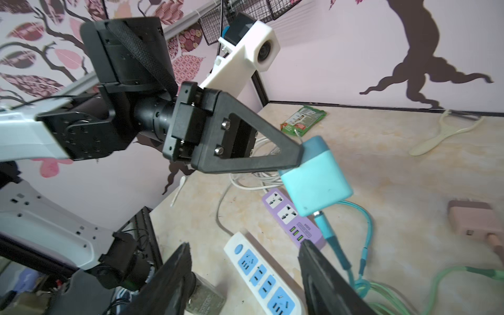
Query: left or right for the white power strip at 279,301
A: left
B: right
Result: B
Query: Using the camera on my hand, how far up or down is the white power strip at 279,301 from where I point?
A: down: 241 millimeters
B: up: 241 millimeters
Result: A
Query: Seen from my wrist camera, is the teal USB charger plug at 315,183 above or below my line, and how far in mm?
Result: Up: 12 millimeters
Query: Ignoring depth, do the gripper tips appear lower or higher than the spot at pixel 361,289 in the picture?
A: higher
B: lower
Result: A
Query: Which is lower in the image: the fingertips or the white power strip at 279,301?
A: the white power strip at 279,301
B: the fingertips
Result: A
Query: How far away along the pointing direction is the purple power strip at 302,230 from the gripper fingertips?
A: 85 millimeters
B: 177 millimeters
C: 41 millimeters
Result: B
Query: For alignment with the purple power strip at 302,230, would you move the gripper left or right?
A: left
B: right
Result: B
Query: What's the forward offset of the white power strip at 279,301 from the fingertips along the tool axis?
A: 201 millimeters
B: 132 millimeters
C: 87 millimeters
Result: C
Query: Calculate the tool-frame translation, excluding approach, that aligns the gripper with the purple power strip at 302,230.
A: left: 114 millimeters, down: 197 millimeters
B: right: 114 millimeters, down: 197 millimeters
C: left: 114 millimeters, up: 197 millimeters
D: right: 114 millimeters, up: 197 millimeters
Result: B
